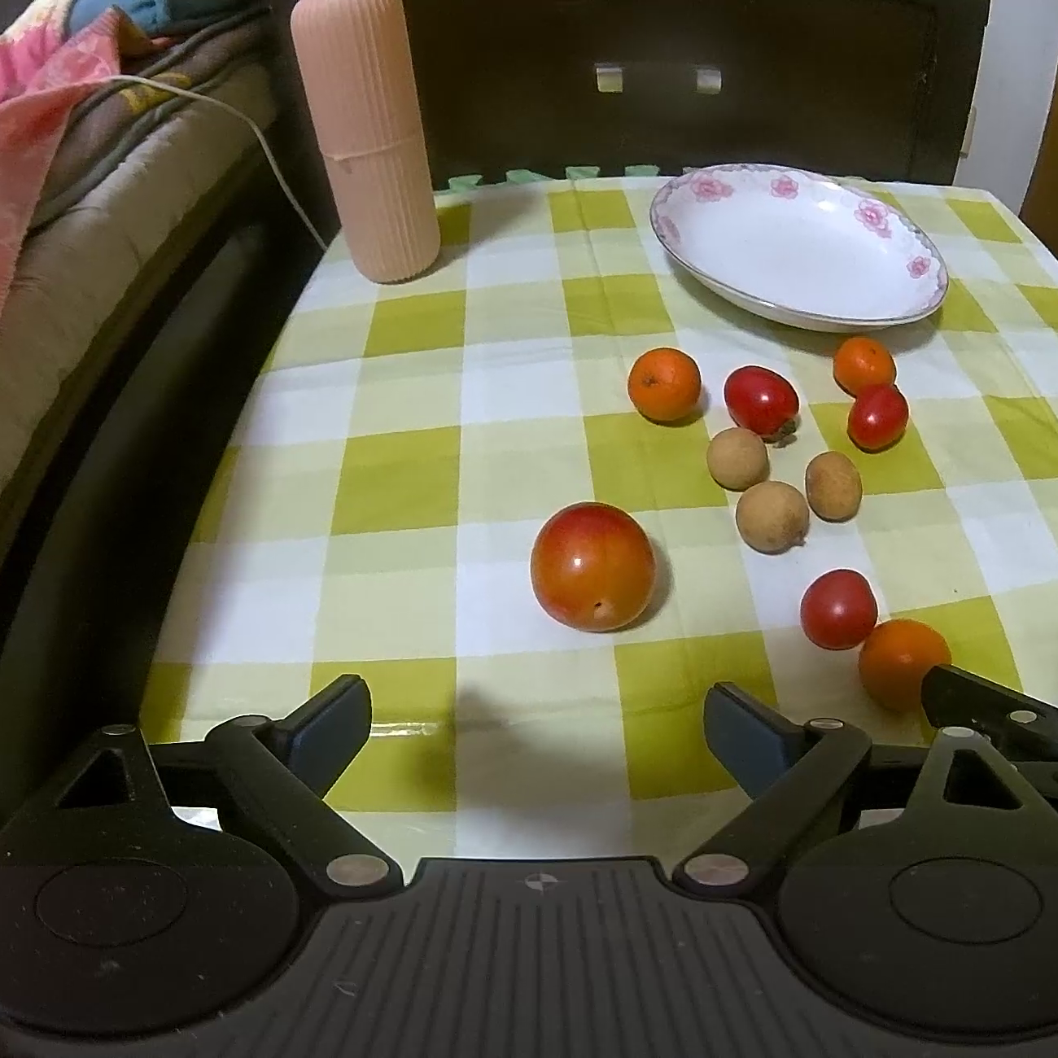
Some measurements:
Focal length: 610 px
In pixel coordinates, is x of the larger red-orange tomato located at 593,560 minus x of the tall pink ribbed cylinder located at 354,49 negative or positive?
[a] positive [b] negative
[a]
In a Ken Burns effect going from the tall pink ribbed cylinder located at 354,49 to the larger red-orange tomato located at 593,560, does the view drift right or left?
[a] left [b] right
[b]
